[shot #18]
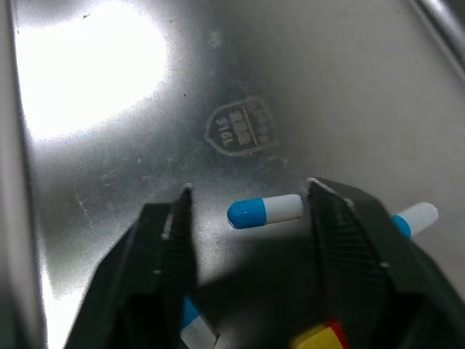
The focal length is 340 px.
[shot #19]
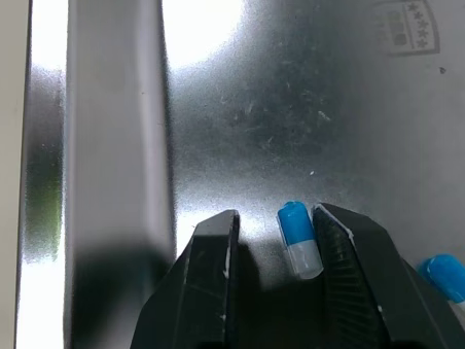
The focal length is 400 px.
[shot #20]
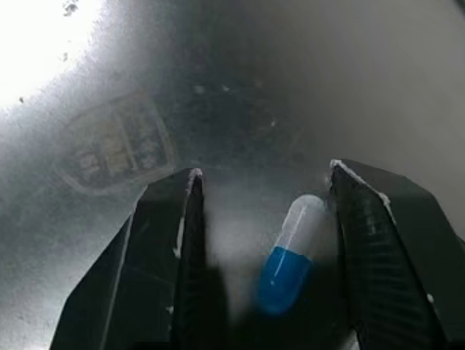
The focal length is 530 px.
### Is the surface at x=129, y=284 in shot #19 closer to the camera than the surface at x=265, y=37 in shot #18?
Yes

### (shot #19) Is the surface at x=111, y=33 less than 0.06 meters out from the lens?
No

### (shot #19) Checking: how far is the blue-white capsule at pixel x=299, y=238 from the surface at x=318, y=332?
0.023 meters

